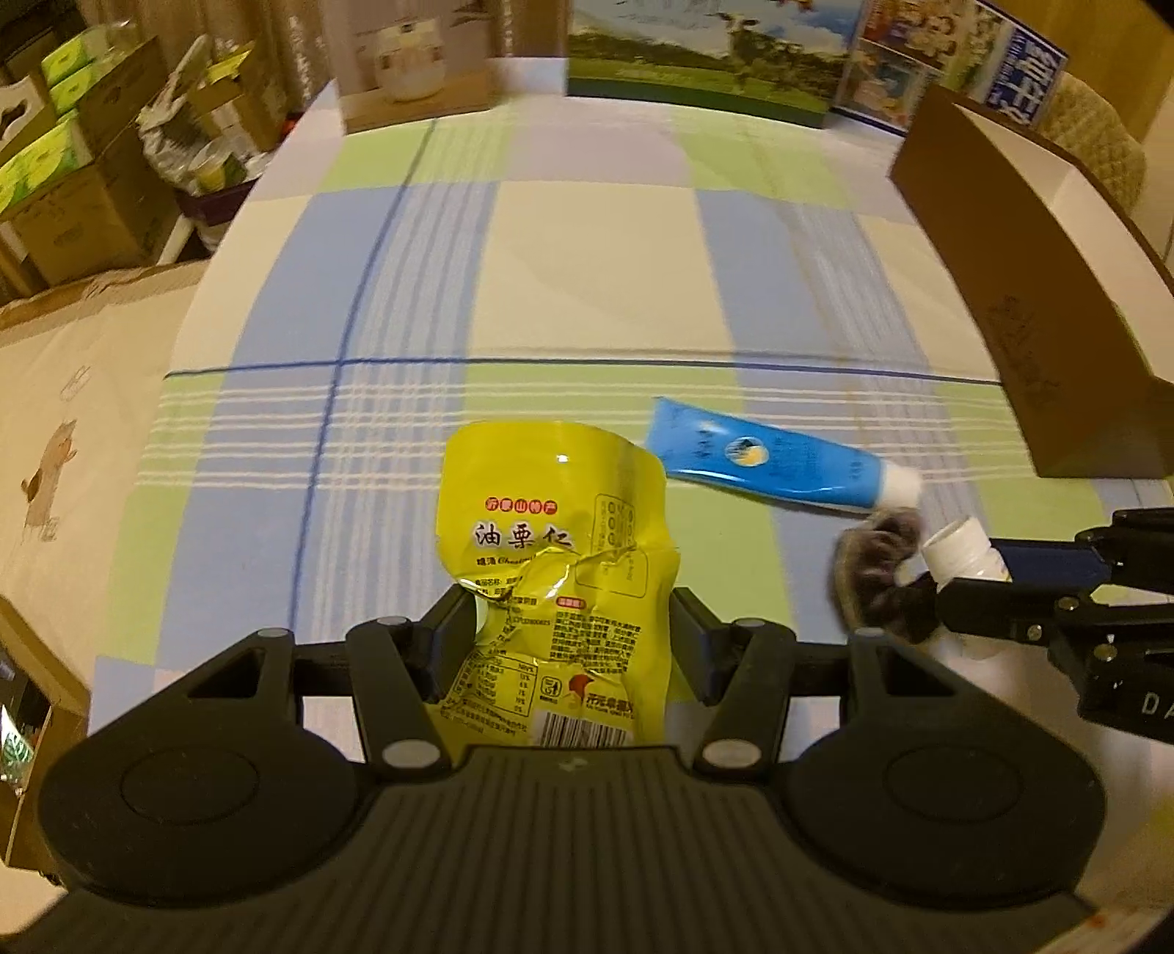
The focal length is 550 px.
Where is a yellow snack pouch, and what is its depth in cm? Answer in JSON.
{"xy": [552, 528], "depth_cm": 14.4}
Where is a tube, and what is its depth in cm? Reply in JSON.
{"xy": [698, 445], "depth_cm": 26.2}
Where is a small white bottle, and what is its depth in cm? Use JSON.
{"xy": [960, 548], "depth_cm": 19.1}
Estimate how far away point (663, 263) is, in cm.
32.8
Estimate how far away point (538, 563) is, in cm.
14.2
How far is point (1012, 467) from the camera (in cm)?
27.2
